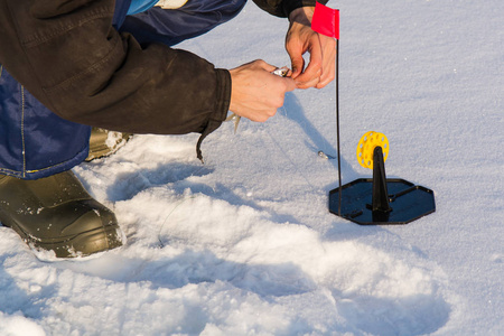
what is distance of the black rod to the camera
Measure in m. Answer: 1.59
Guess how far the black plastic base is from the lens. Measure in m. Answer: 1.58
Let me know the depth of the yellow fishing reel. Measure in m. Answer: 1.54
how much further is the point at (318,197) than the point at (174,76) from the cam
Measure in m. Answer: 0.30
